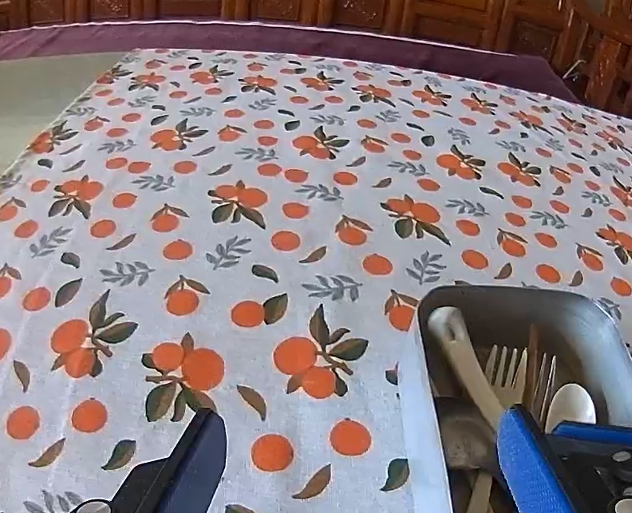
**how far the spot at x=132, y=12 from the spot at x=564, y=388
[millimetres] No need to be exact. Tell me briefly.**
Going straight from the spot at x=132, y=12 to the spot at x=564, y=388 covers 1401 mm.

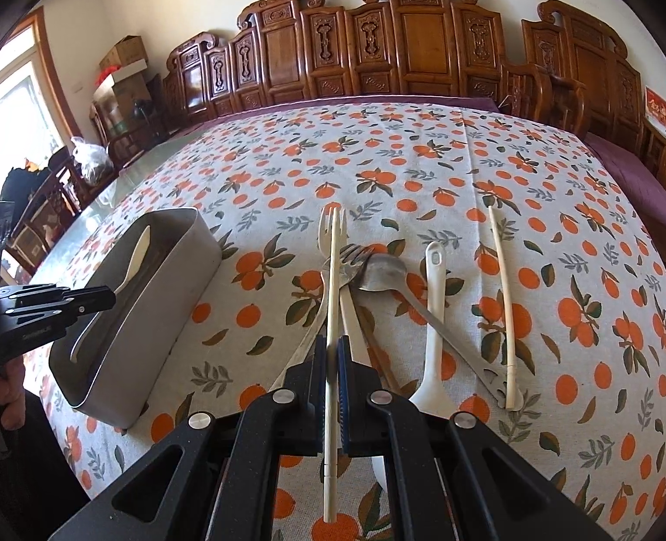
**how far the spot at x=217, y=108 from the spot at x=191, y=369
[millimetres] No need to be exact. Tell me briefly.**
Going straight from the spot at x=217, y=108 to the spot at x=191, y=369 covers 1722 mm.

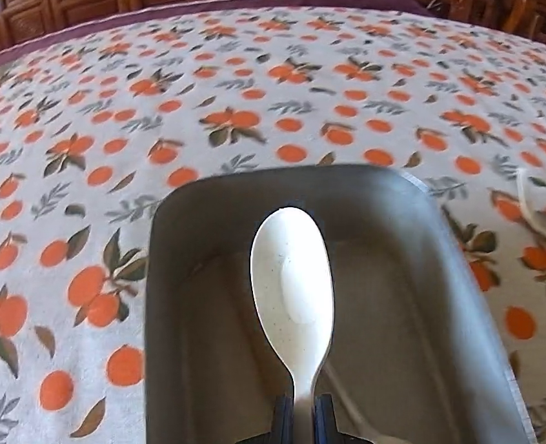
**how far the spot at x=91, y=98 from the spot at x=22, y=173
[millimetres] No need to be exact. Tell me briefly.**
Going straight from the spot at x=91, y=98 to the spot at x=22, y=173 covers 121 mm.

